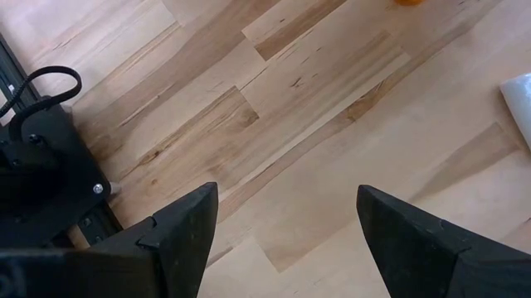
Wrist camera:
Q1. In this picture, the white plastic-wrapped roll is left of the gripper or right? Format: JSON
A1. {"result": "right"}

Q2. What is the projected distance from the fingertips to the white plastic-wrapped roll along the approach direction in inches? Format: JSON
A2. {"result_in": 5.6}

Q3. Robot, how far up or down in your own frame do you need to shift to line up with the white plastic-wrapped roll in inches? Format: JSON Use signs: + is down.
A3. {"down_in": -1.2}

